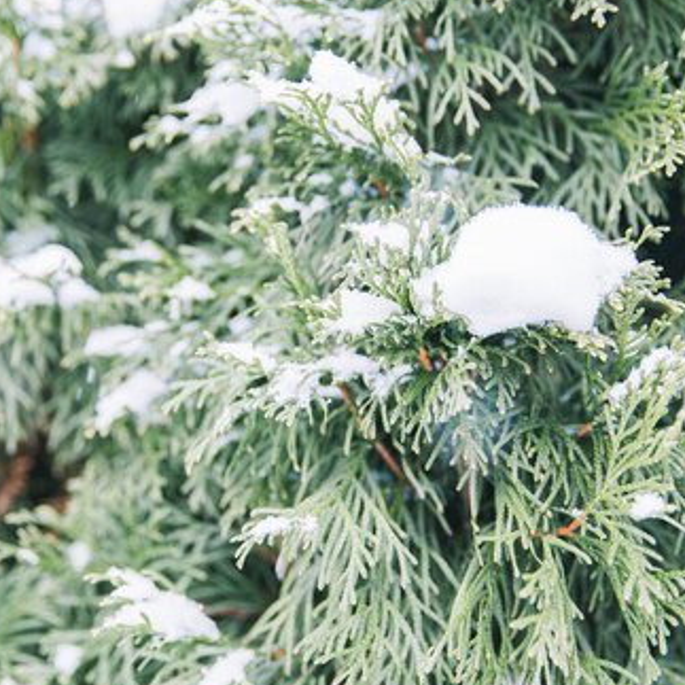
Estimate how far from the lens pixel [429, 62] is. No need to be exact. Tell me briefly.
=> About 557 mm.
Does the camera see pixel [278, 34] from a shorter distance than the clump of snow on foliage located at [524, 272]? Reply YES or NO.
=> NO
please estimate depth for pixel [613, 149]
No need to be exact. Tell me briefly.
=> Roughly 540 mm from the viewpoint.
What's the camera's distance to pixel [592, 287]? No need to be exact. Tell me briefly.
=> 479 mm or so.
